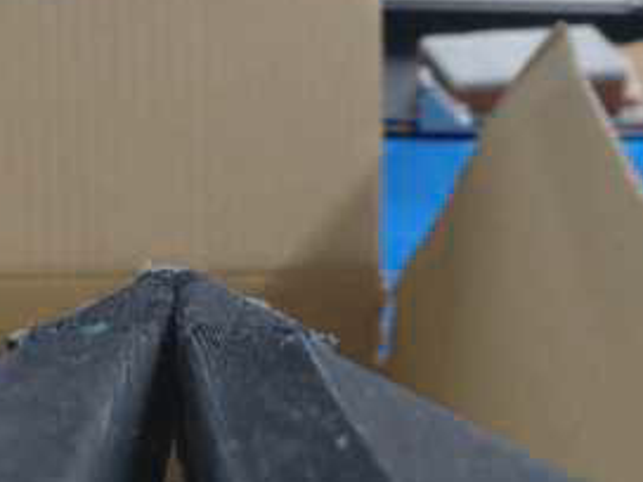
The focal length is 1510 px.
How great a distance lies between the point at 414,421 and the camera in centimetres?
10.1

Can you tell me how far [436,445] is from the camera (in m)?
0.09

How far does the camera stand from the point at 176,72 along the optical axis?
0.49m

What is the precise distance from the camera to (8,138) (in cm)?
48.9

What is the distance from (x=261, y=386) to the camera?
110mm

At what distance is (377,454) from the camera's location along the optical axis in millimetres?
92

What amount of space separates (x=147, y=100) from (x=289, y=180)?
54 mm

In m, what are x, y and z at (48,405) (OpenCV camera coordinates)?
(-0.018, 0.011, 0.101)

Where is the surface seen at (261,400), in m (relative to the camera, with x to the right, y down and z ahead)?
(-0.004, 0.011, 0.106)

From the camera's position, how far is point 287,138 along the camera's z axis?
0.50 metres

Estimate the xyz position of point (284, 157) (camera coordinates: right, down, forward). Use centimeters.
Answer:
(-1.2, -2.8, 50.2)

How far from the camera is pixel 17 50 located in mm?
484

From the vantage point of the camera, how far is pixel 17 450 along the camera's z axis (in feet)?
0.29
